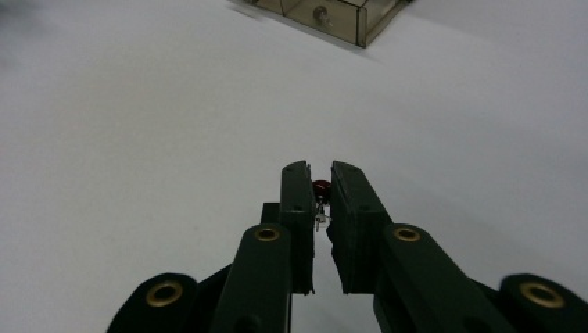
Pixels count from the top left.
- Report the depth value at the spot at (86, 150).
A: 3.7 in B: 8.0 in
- B
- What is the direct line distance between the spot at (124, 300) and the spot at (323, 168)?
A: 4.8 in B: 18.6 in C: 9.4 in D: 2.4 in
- A
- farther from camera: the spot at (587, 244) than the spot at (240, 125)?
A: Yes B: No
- B
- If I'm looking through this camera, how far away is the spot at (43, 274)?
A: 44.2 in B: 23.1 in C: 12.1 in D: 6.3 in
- D
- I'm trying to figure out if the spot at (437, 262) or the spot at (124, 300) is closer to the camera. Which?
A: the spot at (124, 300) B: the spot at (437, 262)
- B
